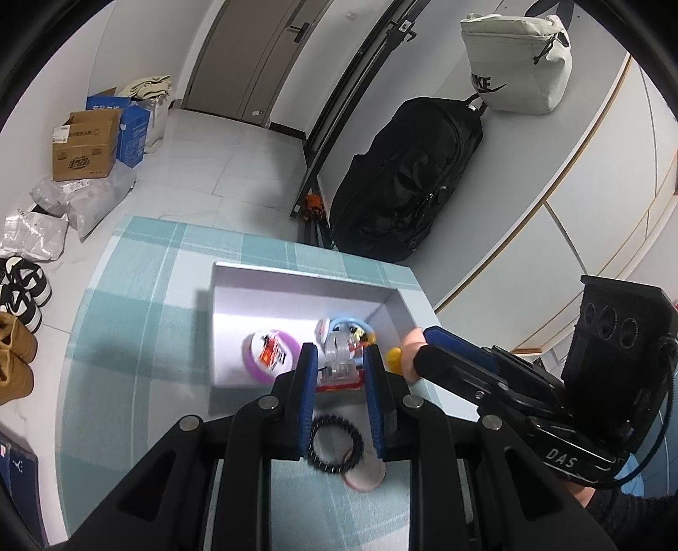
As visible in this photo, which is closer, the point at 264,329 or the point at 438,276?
the point at 264,329

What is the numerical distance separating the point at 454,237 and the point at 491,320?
0.33m

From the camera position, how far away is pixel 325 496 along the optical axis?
151 mm

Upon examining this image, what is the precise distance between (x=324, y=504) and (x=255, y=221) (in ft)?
3.45

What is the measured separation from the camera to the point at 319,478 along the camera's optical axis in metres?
0.16

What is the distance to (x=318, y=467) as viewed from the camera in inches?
6.45

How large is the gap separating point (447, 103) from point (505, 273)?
0.40 metres

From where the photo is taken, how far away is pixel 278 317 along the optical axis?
0.801 feet

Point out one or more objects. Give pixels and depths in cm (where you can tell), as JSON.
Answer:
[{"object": "pig", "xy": [411, 352], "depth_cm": 13.0}, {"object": "clear clip", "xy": [339, 360]}, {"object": "black bag", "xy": [407, 178], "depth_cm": 46.6}, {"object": "purple roll", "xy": [269, 354], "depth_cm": 20.0}, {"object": "open white box", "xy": [297, 280], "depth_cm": 21.8}, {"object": "white bag", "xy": [515, 64]}]

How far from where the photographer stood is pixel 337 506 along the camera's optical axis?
0.15 meters

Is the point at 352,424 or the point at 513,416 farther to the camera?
the point at 352,424

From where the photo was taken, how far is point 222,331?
0.21 m

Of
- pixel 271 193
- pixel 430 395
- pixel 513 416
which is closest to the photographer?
pixel 513 416

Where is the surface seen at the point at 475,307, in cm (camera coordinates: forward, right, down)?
(59.1, 34.3, 4.6)

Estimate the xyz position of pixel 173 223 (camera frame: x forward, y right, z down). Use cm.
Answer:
(26.0, -19.8, -7.9)

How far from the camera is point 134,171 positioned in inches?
29.97

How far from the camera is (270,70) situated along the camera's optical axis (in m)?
1.57

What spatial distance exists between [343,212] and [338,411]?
0.51 meters
